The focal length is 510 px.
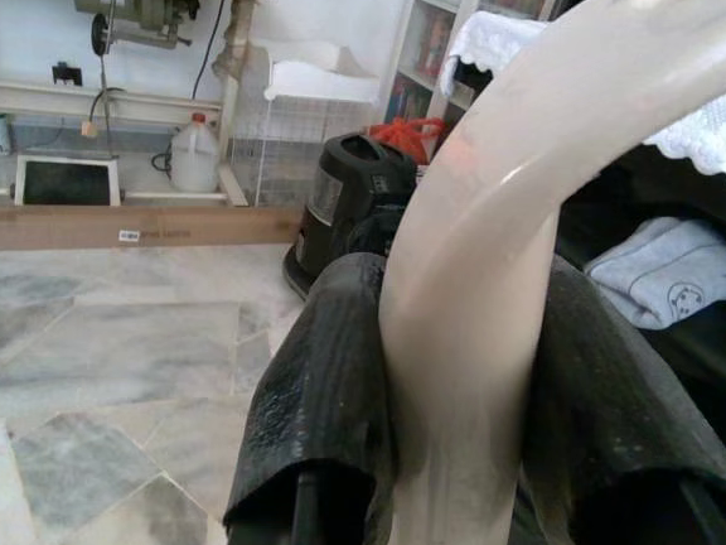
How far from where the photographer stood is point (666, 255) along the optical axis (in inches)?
30.59

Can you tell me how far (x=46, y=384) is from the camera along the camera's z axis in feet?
3.167

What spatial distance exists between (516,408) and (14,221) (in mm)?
1446

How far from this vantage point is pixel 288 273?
1325 millimetres

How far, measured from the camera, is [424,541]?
3.11 inches

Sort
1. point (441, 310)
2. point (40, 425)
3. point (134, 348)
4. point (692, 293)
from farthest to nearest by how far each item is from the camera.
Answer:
point (134, 348)
point (40, 425)
point (692, 293)
point (441, 310)

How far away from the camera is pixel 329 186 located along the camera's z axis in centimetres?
119.8

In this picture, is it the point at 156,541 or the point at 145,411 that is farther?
the point at 145,411

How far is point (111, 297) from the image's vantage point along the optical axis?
3.924 ft

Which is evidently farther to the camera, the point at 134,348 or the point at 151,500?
the point at 134,348

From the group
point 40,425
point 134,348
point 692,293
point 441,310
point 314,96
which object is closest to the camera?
point 441,310

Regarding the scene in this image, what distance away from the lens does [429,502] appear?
7.5 cm

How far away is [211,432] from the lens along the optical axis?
37.72 inches

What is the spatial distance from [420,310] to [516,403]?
0.062 feet

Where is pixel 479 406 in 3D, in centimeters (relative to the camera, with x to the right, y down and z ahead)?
(1.5, 1.7, 6.6)

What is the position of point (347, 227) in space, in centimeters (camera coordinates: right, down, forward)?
(-3.5, -10.2, 116.3)

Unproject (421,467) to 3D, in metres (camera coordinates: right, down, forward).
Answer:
(0.008, 0.028, 0.073)

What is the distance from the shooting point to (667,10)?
0.077m

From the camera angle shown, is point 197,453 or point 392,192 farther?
point 392,192

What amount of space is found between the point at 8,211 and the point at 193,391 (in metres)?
0.669

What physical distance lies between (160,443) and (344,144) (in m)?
0.763

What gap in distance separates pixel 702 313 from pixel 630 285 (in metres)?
0.110

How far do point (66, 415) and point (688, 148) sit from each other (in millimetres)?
1135
